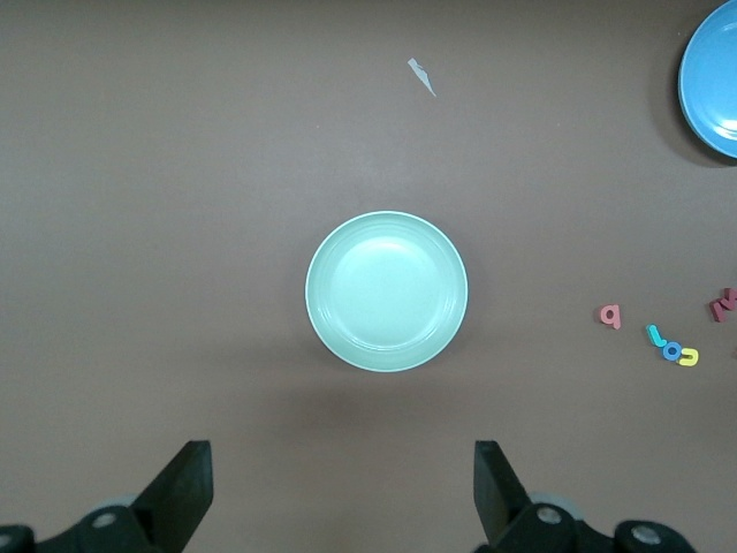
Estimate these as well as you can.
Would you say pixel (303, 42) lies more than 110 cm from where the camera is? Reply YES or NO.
NO
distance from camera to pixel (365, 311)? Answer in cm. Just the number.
56.3
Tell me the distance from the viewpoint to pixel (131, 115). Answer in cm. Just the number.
54.1
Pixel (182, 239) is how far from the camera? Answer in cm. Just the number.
55.5
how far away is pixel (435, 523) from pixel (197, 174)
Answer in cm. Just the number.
54.9
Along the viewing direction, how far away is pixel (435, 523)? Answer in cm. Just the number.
59.4
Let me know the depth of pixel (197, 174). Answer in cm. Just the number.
54.9
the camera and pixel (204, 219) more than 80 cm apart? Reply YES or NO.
NO
